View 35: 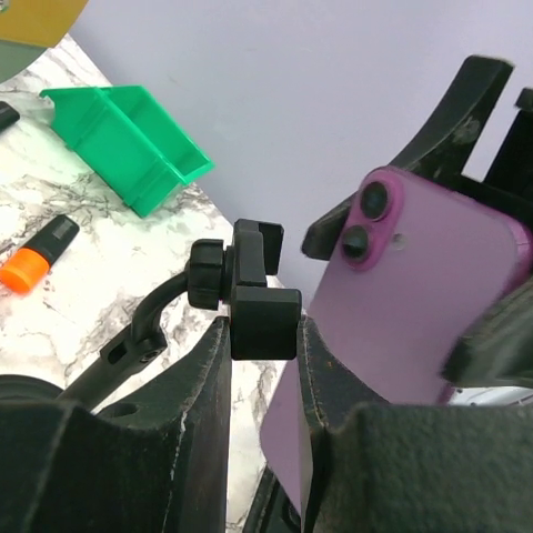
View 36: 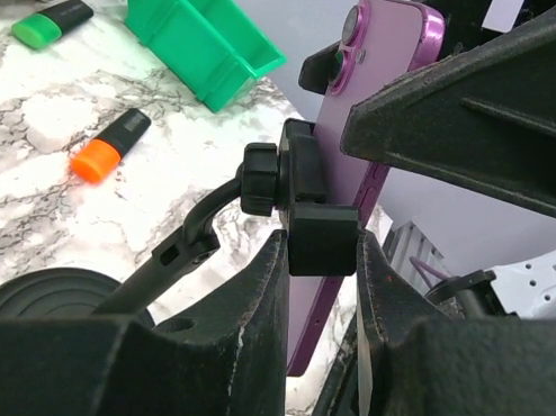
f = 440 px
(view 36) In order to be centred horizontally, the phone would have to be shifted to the left.
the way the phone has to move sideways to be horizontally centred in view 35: left.
